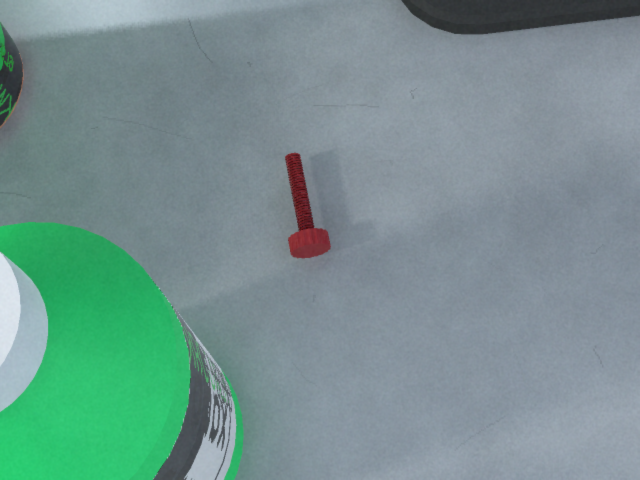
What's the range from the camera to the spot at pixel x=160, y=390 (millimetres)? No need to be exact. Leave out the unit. 182
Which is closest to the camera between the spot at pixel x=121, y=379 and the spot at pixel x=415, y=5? spot at pixel x=121, y=379
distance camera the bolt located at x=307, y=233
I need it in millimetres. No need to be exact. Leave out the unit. 279
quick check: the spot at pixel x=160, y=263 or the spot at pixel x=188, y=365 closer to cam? spot at pixel x=188, y=365
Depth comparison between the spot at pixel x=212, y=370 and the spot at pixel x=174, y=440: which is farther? spot at pixel x=212, y=370
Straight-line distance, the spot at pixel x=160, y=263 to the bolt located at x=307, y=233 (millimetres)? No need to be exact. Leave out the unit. 47
